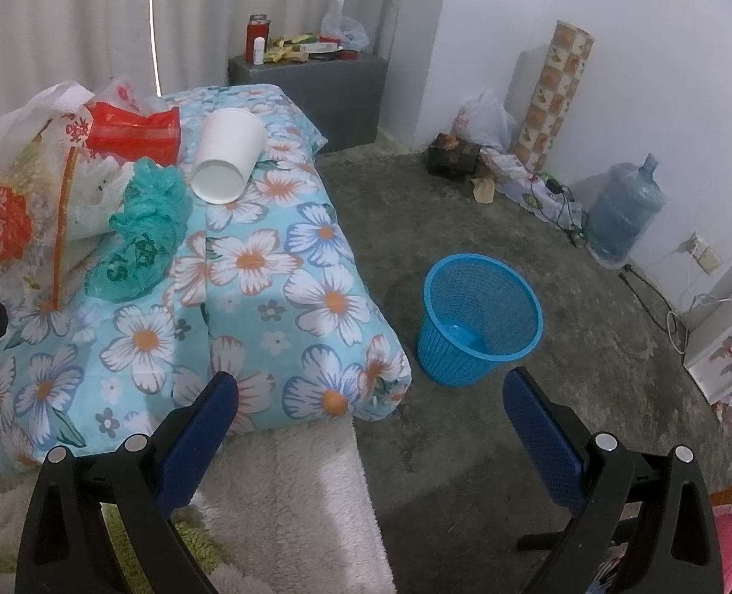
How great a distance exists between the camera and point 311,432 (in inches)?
8.49

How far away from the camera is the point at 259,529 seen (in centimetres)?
16.0

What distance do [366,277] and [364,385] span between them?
2.236 ft

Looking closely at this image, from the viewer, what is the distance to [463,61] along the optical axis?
109.3 cm

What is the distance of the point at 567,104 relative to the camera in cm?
102.4

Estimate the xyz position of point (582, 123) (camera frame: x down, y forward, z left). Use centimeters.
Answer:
(-76.6, 107.7, -97.2)

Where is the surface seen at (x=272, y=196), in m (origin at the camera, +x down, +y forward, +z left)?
(-0.096, 0.295, 0.090)

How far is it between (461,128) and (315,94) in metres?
0.690

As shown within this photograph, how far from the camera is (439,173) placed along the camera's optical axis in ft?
4.207

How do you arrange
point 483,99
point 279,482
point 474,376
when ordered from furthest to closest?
point 483,99, point 474,376, point 279,482

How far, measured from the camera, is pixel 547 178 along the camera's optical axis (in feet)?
4.149

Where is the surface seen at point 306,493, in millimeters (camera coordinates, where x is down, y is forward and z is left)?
(130, 187, 39)

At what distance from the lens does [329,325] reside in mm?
220

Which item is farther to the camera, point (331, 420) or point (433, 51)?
point (433, 51)

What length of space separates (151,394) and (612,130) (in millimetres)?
1630

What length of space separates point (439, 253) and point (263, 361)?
0.871 meters

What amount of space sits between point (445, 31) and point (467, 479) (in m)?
1.474

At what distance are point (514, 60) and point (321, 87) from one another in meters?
1.001

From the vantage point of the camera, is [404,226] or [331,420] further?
[404,226]

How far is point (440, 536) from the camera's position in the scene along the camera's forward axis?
52.6 cm

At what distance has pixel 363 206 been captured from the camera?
1094mm

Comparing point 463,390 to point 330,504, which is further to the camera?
point 463,390

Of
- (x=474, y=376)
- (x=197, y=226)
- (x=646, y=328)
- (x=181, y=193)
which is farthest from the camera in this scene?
(x=646, y=328)
